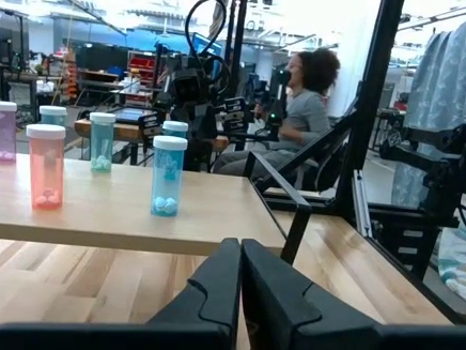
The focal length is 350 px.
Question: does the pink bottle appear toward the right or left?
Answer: Left

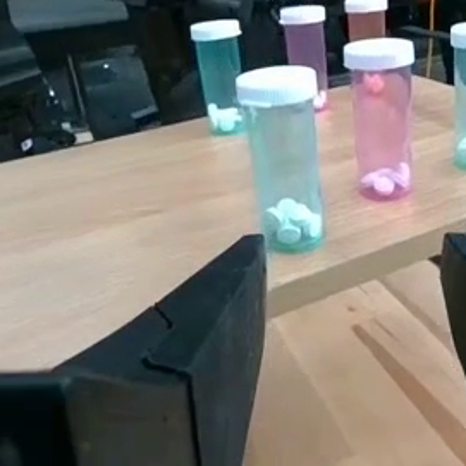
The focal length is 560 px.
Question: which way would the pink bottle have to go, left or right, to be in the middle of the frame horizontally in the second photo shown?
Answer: Left

